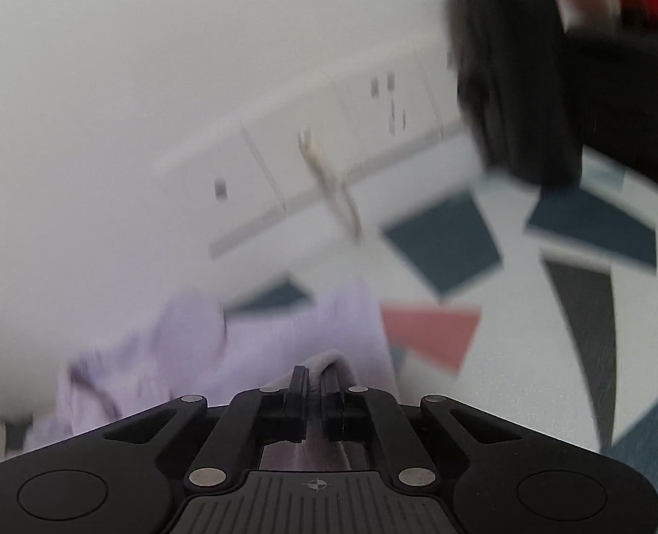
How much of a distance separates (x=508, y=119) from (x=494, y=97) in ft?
0.076

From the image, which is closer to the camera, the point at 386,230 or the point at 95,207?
the point at 95,207

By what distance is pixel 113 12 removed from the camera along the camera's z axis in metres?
0.186

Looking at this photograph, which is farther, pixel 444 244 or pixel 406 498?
pixel 444 244

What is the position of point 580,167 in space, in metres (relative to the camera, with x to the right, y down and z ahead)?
(0.242, -0.100, 0.277)

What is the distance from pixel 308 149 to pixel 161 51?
0.147 meters

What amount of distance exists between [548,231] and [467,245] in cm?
7.3

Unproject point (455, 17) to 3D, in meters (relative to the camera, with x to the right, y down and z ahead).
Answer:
(0.114, -0.224, 0.251)

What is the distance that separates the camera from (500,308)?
228 millimetres

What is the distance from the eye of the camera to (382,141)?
0.305m

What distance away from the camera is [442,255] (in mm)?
290

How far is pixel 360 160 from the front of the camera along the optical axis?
1.015 feet

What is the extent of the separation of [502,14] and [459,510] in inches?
12.03

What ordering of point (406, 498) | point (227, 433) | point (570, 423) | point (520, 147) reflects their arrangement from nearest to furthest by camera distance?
point (406, 498) < point (227, 433) < point (570, 423) < point (520, 147)

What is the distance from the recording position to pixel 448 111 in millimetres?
304

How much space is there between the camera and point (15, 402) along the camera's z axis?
0.346 m

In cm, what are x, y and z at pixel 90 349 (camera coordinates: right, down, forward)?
(-26.7, 8.8, 33.5)

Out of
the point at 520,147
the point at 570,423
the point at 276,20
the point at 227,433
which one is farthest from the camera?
the point at 520,147

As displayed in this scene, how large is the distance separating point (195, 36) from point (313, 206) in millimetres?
179

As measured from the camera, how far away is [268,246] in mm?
329

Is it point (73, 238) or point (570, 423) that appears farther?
point (73, 238)

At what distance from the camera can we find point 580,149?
0.880ft

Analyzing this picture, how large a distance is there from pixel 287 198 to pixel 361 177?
0.070 m
